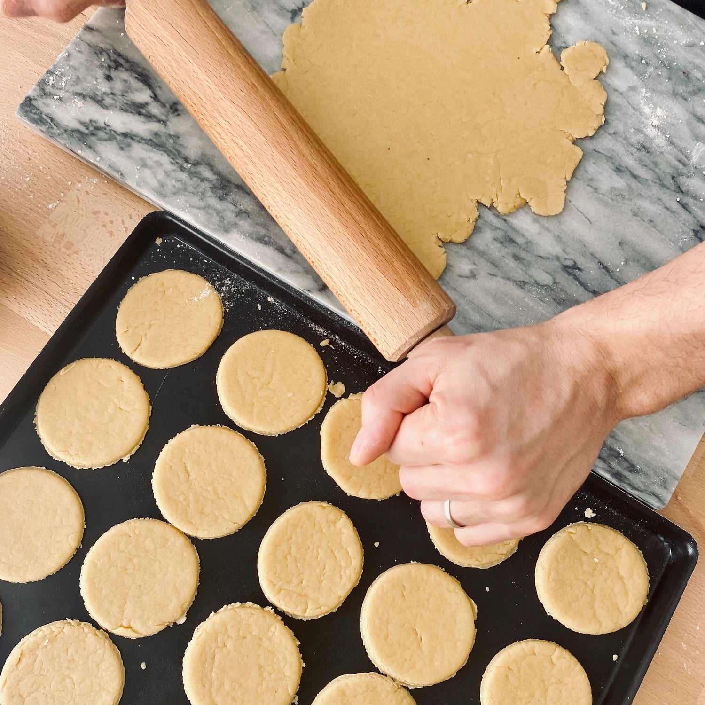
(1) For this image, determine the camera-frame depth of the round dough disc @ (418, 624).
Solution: 19.5 inches.
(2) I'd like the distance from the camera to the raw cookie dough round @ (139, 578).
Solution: 19.4 inches.
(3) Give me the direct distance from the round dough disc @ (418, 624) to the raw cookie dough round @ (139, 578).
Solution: 6.1 inches.
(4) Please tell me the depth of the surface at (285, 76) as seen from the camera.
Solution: 21.1 inches.
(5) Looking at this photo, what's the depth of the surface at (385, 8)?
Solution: 21.3 inches.
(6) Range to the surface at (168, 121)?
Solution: 21.0 inches.
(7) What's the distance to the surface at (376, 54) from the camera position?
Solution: 21.1 inches.
